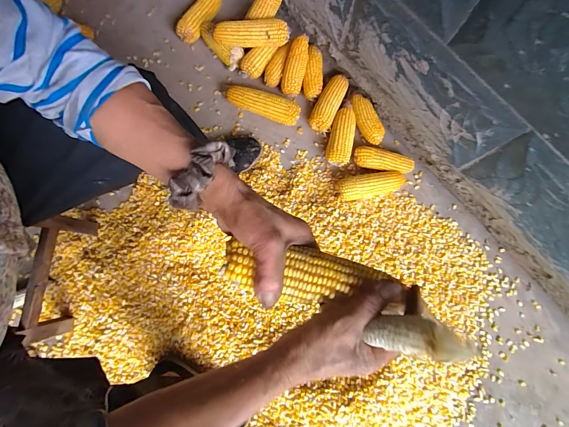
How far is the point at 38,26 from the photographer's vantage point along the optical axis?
221mm

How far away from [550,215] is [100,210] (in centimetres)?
97.6

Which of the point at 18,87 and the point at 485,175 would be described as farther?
the point at 485,175

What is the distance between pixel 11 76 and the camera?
8.48 inches

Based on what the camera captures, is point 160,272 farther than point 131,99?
Yes

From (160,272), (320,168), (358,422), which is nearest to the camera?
(358,422)

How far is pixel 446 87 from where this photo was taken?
1.771 ft

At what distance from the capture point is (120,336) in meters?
0.647

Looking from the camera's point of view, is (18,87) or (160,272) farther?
(160,272)

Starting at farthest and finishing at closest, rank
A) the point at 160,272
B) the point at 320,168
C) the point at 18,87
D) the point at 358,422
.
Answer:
the point at 320,168 > the point at 160,272 > the point at 358,422 > the point at 18,87

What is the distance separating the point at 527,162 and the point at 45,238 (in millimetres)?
903

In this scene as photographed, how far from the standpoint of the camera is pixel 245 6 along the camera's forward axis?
896 millimetres

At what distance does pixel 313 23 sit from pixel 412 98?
0.319 m

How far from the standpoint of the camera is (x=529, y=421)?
0.681 meters

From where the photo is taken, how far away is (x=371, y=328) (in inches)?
9.52

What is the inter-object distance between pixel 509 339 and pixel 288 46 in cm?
92.2

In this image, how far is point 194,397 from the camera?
9.67 inches

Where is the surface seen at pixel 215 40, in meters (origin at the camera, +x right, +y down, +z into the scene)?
(-0.176, -0.444, 0.748)

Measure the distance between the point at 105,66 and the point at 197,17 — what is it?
685 mm

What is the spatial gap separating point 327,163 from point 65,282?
0.709 metres

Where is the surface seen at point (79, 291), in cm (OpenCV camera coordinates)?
(-48.0, 18.2, 68.5)

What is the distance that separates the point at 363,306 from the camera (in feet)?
0.809

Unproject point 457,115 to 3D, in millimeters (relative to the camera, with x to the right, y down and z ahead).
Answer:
(331, -188, 559)
